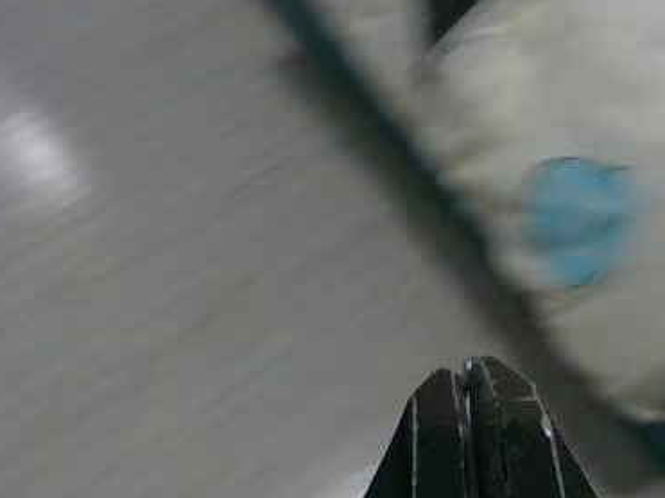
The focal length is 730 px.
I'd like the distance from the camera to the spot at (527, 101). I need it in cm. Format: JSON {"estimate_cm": 50.2}
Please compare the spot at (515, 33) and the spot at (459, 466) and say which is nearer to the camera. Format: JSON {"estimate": "spot at (459, 466)"}
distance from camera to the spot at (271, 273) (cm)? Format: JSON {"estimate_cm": 95.2}
